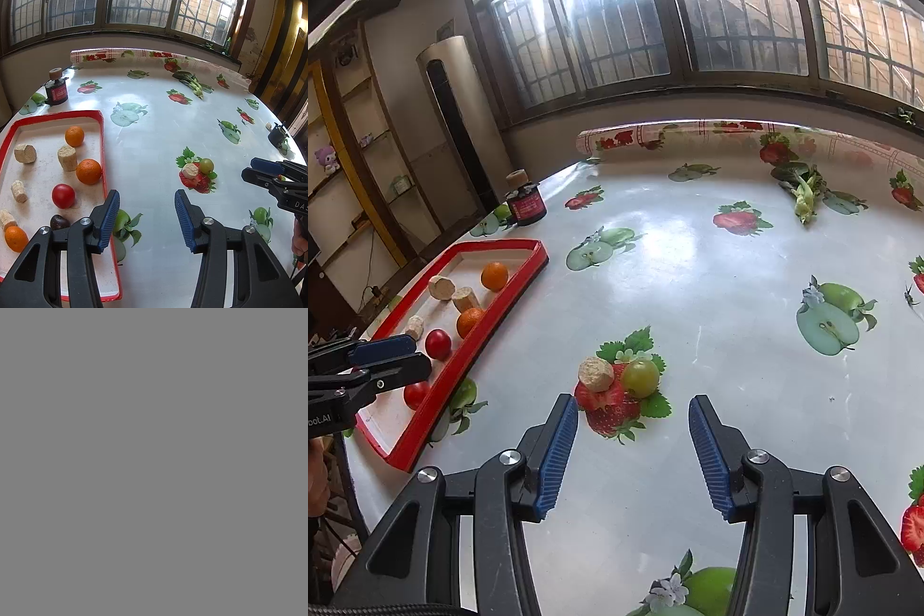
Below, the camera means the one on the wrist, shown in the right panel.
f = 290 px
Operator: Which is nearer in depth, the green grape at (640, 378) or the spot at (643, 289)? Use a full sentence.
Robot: Looking at the green grape at (640, 378) and the spot at (643, 289), the camera sits closer to the green grape at (640, 378).
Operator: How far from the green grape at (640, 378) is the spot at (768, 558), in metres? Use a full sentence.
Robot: The distance separating the spot at (768, 558) and the green grape at (640, 378) is roughly 0.153 m.
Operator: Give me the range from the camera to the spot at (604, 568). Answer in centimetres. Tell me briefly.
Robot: The depth of the spot at (604, 568) is 12.0 cm.
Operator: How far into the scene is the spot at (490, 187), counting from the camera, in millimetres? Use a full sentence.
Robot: The range from the camera to the spot at (490, 187) is 1770 mm.
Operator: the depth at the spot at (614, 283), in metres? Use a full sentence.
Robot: The estimated depth of the spot at (614, 283) from the camera is 0.296 m.
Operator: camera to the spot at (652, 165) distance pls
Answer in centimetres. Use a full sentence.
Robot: In this image, the depth of the spot at (652, 165) is roughly 53.8 cm.
